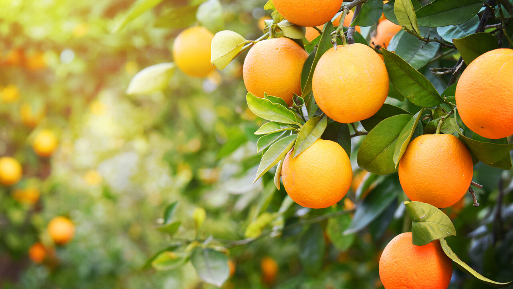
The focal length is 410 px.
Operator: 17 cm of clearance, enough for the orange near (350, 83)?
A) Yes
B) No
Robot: A) Yes
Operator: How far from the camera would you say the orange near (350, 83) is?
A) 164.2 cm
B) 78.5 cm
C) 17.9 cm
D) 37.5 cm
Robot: D) 37.5 cm
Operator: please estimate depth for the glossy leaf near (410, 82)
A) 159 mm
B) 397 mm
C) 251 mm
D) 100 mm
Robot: B) 397 mm
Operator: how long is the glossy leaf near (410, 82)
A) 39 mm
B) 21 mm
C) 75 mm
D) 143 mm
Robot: C) 75 mm
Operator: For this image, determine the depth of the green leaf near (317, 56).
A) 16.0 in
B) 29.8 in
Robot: A) 16.0 in
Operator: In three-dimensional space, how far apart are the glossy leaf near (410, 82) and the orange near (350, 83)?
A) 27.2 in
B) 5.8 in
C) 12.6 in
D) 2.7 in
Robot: D) 2.7 in
